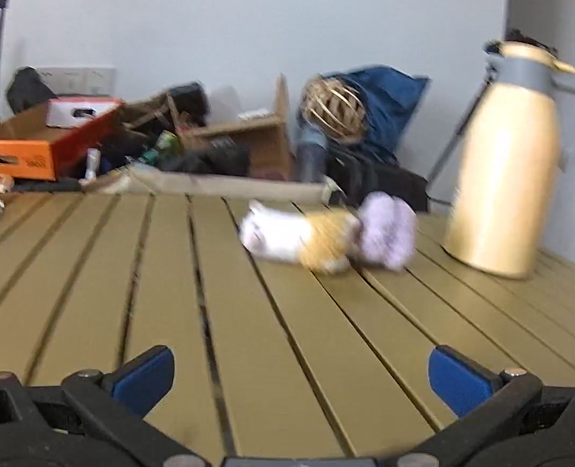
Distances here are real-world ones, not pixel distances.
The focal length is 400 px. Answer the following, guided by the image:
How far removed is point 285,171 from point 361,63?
62.6cm

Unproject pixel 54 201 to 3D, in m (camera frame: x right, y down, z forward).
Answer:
(-0.367, -0.053, 0.553)

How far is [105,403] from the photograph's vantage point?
7.7 centimetres

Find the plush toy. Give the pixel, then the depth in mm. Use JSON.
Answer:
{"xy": [327, 236], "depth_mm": 407}

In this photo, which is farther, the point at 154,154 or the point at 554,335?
the point at 154,154

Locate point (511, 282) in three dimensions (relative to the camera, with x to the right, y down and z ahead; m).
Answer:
(0.294, 0.062, 0.466)

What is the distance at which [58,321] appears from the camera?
0.263 metres

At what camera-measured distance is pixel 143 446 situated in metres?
0.063

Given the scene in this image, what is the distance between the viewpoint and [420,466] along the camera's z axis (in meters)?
0.057

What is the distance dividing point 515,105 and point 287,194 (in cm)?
43.9

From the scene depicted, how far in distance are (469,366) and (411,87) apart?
115.3cm

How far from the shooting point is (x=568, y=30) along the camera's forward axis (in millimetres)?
1885

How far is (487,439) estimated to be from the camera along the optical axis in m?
0.064

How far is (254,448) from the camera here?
0.184m

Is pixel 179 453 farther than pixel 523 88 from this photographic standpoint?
No

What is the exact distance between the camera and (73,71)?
1.012 meters

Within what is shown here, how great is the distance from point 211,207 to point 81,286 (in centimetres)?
31.4

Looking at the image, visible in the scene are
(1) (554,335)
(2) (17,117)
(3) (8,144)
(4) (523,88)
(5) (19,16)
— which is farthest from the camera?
(5) (19,16)
